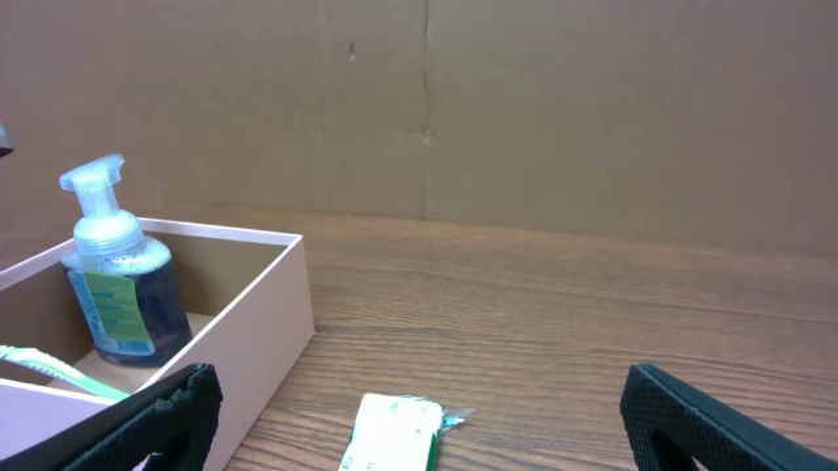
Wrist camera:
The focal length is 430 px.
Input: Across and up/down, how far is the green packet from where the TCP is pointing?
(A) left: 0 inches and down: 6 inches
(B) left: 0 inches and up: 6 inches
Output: (A)
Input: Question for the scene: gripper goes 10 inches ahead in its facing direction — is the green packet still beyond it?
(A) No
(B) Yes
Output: (A)
